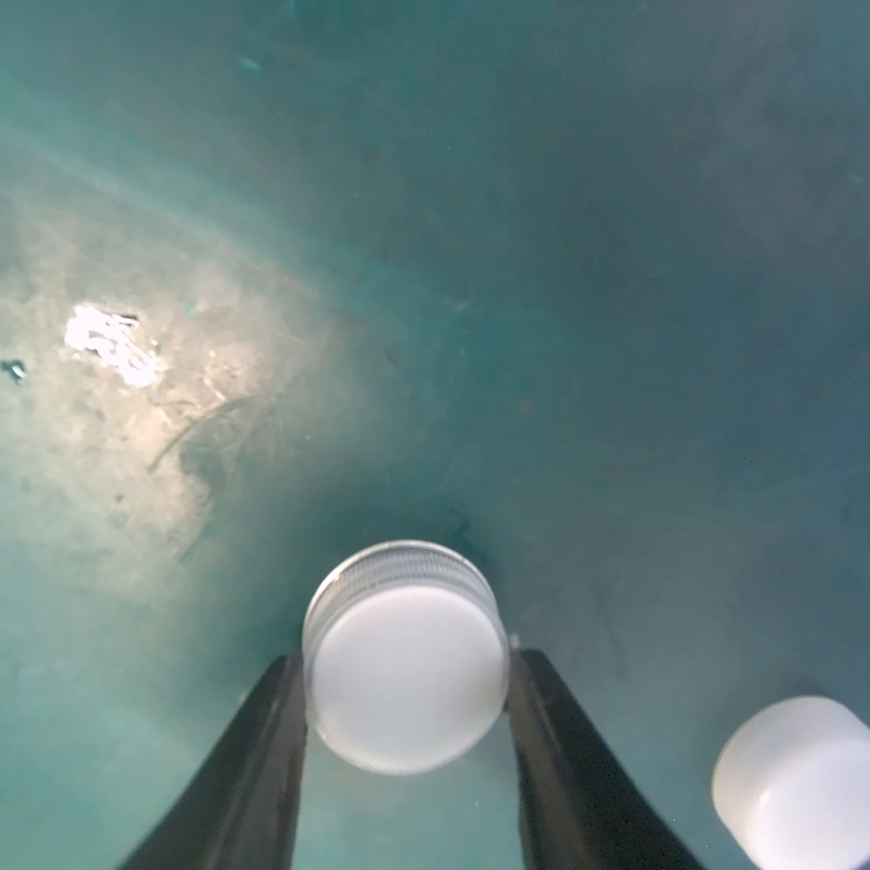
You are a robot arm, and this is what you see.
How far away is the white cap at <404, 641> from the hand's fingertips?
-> 1.5 cm
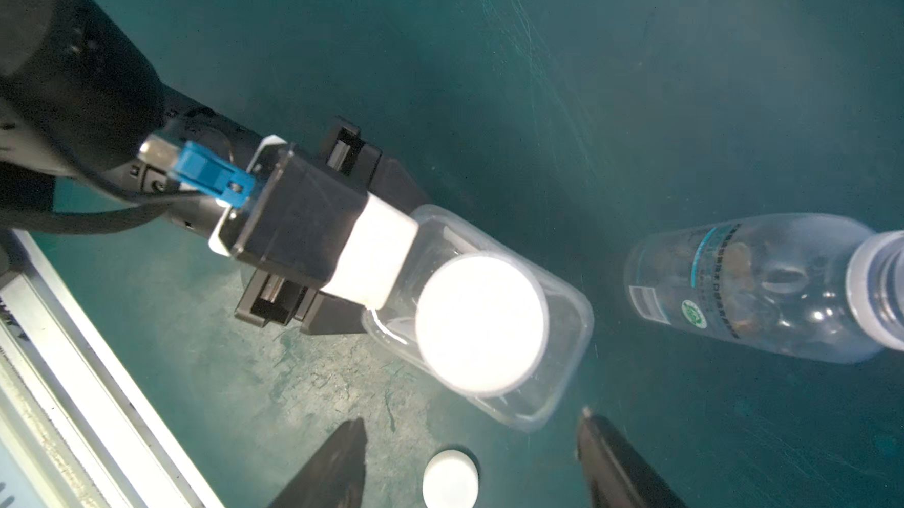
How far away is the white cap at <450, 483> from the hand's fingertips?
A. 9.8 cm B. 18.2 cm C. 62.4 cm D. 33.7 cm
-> B
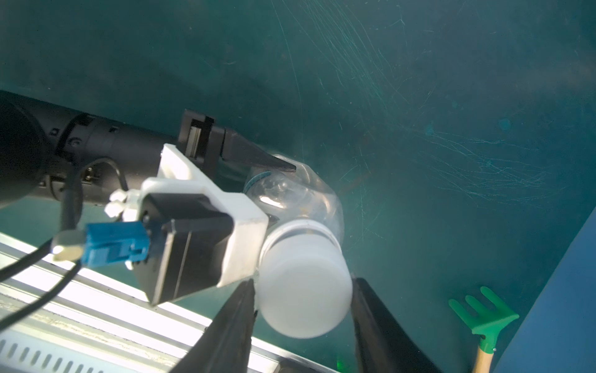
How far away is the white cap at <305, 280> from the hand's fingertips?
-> 1.4 cm
